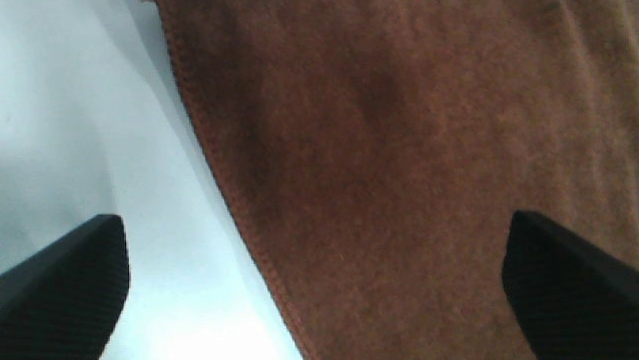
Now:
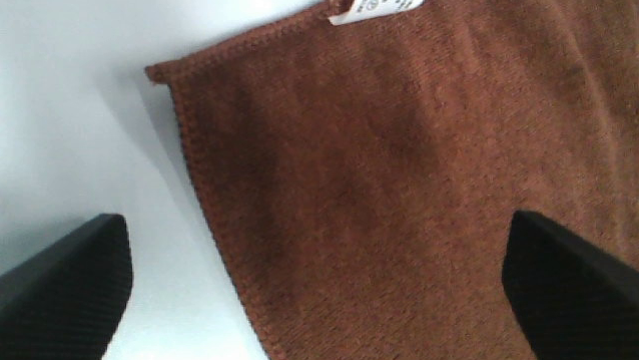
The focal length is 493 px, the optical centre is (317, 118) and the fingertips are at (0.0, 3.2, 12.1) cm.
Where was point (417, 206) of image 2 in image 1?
[397, 132]
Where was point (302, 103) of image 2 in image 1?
[285, 29]
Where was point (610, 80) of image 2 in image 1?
[588, 18]
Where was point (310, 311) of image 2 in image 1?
[296, 225]
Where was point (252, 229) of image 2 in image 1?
[240, 146]
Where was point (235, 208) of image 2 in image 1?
[223, 125]
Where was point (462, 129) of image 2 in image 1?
[440, 61]
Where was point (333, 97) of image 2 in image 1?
[314, 25]
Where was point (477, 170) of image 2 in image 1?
[455, 101]
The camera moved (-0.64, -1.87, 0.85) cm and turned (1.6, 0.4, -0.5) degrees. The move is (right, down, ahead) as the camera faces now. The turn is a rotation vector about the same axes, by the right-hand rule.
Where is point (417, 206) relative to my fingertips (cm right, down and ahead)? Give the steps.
In image 1: (397, 132)
Lens distortion: small
With the camera's turn undone = (397, 132) rotated by (-1.6, -0.4, 0.5) degrees = (393, 146)
Shift in y = 146 - 206 = -60 px
Pixels from centre = 146 - 118 = 28 px
Depth = (focal length * move down - pixels from centre * move ahead) / shift = (493 * (-1.87) - 28 * 0.85) / (-60) = (-921.91 - 23.8) / (-60) = -945.71 / (-60) = 15.8 cm
Right of the camera = (x - centre x) * depth / focal length = (417 - 317) * 15.8 / 493 = 3.2 cm
Down from the camera = (y - centre y) * depth / focal length = (206 - 118) * 15.8 / 493 = 2.8 cm
From the fingertips = (right, down, depth) - fingertips = (3.2, 2.8, 15.8) - (0.0, 3.2, 12.1) = (3.2, -0.4, 3.7) cm
Between the fingers? no
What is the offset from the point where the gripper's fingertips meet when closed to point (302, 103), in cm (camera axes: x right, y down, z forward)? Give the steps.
In image 1: (285, 29)
Lens distortion: small
With the camera's turn undone = (285, 29) rotated by (-1.6, -0.4, 0.5) degrees = (282, 43)
Shift in y = 43 - 103 = -60 px
Pixels from centre = 43 - 118 = -75 px
Depth = (focal length * move down - pixels from centre * move ahead) / shift = (493 * (-1.87) - (-75) * 0.85) / (-60) = (-921.91 - (-63.75)) / (-60) = -858.16 / (-60) = 14.3 cm
Right of the camera = (x - centre x) * depth / focal length = (302 - 317) * 14.3 / 493 = -0.4 cm
Down from the camera = (y - centre y) * depth / focal length = (103 - 118) * 14.3 / 493 = -0.4 cm
From the fingertips = (right, down, depth) - fingertips = (-0.4, -0.4, 14.3) - (0.0, 3.2, 12.1) = (-0.4, -3.6, 2.2) cm
Between the fingers? no
